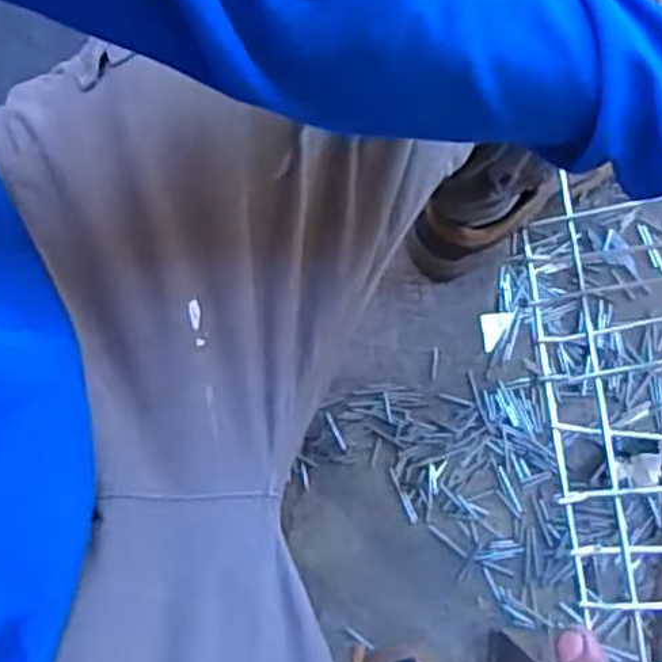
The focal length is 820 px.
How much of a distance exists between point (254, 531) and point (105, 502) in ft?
0.222

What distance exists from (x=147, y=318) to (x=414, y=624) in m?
0.504

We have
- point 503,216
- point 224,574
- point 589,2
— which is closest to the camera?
point 589,2

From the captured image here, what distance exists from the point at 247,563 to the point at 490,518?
17.89 inches

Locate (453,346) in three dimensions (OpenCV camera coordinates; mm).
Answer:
(126, 15, 836)

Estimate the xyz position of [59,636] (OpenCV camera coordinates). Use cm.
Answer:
(-10.7, 12.1, 37.6)

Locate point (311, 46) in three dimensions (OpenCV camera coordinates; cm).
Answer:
(-0.7, -9.9, 28.0)

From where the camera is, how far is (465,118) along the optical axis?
1.020 feet

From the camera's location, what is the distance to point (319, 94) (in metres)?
0.302

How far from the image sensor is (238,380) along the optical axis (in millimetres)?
417

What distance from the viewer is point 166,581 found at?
1.286 feet

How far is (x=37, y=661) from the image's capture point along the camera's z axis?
14.48 inches

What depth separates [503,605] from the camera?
0.792 m

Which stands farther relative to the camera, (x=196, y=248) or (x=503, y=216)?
(x=503, y=216)

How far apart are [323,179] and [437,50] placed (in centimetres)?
13.6

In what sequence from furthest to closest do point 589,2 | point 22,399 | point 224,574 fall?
point 224,574 > point 22,399 > point 589,2

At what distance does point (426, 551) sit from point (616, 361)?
0.260 meters

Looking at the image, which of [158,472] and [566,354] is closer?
[158,472]

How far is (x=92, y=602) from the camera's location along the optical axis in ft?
1.261

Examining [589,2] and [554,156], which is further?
[554,156]

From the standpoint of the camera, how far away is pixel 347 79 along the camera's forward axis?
0.293 metres

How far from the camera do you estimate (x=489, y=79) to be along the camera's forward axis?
28.6cm

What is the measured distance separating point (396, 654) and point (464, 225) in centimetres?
38.5
